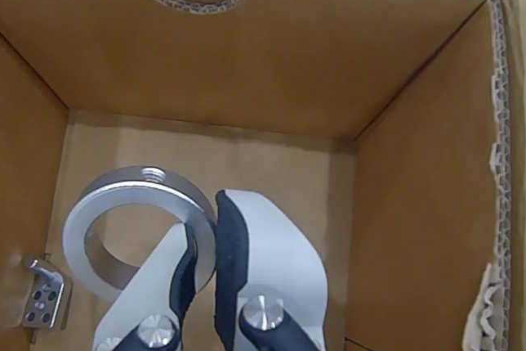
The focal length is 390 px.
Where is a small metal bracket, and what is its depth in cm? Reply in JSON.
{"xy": [45, 298], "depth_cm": 26.3}
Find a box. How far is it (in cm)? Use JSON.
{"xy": [199, 61], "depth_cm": 20.6}
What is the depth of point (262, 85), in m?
0.221
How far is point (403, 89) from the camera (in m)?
0.205
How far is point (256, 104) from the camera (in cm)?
24.5
